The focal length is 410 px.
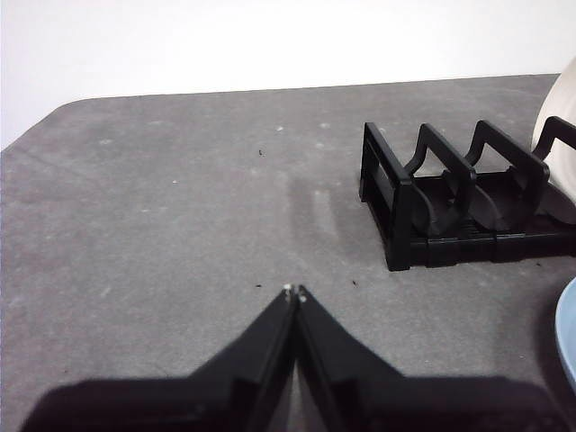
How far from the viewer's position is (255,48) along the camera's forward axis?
714 millimetres

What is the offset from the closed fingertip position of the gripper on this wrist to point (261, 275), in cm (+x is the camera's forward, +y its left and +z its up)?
(18.1, 2.5, -1.9)

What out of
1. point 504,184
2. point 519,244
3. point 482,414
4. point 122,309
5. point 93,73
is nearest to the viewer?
point 482,414

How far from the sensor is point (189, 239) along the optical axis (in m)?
0.354

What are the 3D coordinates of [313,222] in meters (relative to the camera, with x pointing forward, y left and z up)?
(0.373, -0.017, -0.006)

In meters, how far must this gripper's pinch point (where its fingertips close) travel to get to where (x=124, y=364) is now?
0.169

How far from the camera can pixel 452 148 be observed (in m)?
0.320

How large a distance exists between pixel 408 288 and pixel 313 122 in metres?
0.349

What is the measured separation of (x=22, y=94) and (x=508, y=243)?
78.3cm

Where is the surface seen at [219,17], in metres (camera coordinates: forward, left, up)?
(0.683, 0.126, 0.331)

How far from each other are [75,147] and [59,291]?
0.291 m

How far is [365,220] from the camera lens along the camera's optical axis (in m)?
0.373

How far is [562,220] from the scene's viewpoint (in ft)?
1.091

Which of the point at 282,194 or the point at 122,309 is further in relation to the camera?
the point at 282,194

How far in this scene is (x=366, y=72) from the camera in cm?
75.4

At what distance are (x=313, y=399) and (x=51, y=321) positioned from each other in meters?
0.256

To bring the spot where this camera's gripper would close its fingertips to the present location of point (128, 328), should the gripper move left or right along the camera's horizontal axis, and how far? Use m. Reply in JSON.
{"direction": "left", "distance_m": 0.111}

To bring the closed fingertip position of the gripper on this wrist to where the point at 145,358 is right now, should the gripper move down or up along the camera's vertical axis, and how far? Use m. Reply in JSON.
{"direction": "down", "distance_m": 0.061}

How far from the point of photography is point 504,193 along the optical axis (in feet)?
1.276

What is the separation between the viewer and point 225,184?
43.9 centimetres

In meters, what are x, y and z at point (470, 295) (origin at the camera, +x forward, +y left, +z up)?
(0.291, -0.125, -0.056)

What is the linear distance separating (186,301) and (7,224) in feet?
0.712

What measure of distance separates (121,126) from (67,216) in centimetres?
24.3

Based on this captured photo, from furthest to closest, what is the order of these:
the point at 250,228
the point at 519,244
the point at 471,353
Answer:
the point at 250,228 > the point at 519,244 > the point at 471,353

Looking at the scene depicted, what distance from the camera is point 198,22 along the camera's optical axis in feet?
2.244

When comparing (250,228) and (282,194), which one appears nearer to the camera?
(250,228)
